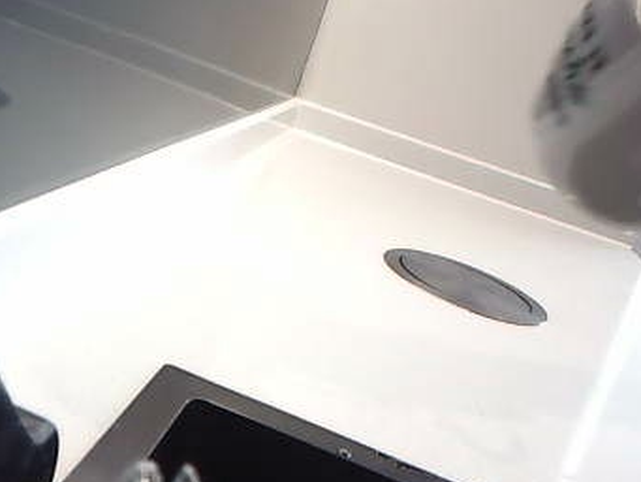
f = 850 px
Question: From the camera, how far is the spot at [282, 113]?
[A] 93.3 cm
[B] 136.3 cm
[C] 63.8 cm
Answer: [B] 136.3 cm

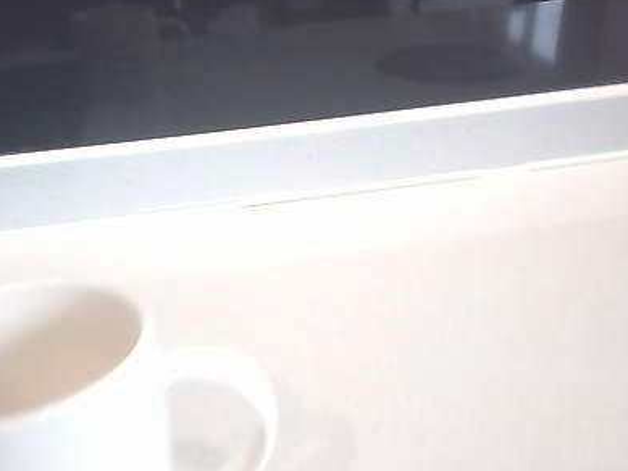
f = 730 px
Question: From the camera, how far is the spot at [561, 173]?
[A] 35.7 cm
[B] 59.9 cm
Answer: [B] 59.9 cm

